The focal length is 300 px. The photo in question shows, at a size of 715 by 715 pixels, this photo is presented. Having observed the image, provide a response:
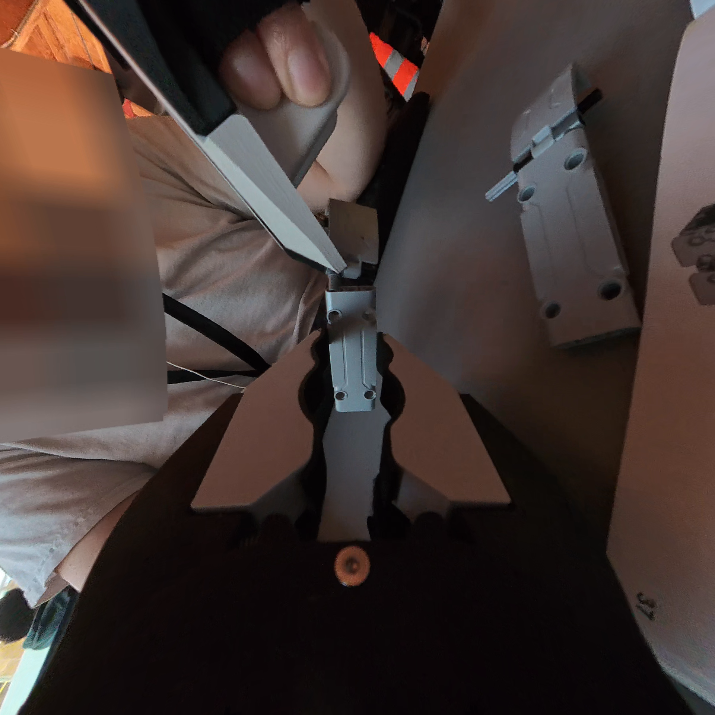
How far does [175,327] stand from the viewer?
0.304m

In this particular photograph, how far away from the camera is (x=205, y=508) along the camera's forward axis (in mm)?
63

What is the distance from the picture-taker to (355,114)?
0.887 feet

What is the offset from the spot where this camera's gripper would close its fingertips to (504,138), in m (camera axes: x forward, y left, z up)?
(0.023, -0.088, 0.115)

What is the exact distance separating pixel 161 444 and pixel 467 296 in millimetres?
310

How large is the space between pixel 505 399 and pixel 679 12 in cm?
15.3

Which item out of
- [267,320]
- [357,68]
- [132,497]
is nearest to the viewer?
[357,68]

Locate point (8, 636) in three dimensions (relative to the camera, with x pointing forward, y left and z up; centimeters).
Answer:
(183.9, 214.2, -170.8)

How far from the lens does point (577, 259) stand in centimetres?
9.5

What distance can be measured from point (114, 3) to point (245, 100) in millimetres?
34

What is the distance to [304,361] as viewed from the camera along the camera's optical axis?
109 millimetres

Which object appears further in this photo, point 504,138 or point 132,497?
point 132,497

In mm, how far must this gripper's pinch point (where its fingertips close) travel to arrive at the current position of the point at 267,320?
229

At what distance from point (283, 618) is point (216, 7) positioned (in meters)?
0.140

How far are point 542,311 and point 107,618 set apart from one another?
0.427 ft

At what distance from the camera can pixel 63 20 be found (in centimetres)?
327.0

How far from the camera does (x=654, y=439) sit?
7.4 centimetres

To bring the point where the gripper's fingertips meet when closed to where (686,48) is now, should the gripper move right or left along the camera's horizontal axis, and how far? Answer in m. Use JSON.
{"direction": "right", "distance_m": 0.103}

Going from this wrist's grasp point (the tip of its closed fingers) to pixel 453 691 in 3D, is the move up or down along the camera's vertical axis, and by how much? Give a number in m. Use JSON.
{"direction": "down", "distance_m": 0.056}

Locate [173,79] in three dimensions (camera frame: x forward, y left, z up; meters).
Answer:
(0.080, 0.049, 0.074)

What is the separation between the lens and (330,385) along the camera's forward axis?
10.39 inches

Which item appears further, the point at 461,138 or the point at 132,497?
the point at 132,497

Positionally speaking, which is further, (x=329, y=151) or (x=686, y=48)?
(x=329, y=151)

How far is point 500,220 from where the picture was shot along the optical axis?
0.510ft

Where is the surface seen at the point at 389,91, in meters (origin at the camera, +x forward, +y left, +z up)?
(2.109, -0.226, 1.871)

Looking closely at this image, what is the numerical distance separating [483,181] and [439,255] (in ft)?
0.158

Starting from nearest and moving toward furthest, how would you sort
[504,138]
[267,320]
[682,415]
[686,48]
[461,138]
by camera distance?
[682,415]
[686,48]
[504,138]
[461,138]
[267,320]
